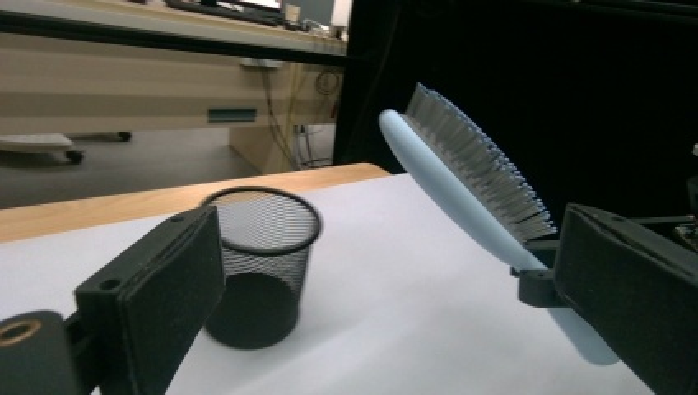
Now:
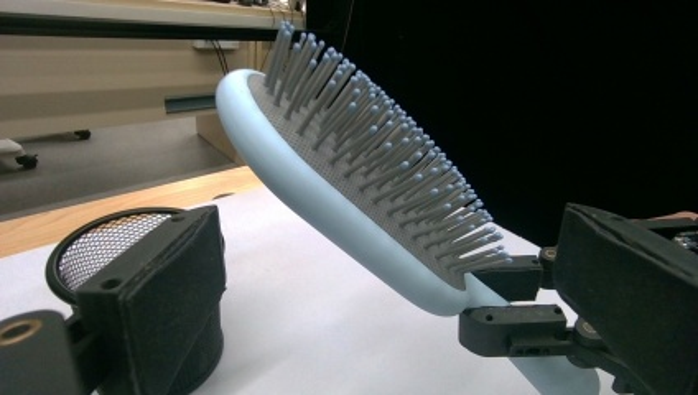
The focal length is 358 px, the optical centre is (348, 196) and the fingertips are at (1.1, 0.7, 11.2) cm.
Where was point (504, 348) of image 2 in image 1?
[552, 300]
